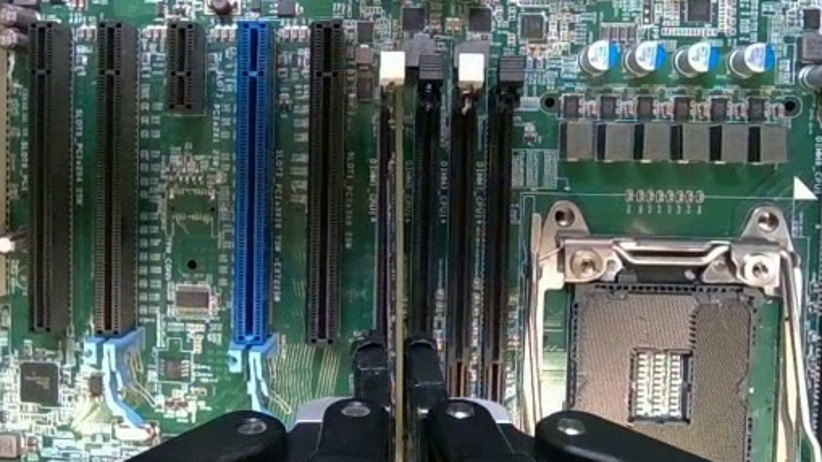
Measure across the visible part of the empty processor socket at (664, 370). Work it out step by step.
Actual size ~ 4.9 cm
Endpoints: (571, 360), (746, 380)
Size in the image = sqrt((746 - 571)**2 + (380 - 360)**2) = 176 px
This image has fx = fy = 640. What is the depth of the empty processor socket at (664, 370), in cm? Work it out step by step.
Depth = focal length * actual size / size in the image = 640 * 4.9 / 176 = 17.8 cm
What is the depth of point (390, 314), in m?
0.18
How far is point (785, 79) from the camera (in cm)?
17.6
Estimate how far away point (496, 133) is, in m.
0.18
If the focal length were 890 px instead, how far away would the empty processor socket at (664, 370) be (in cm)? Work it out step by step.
Depth = focal length * actual size / size in the image = 890 * 4.9 / 176 = 24.8 cm
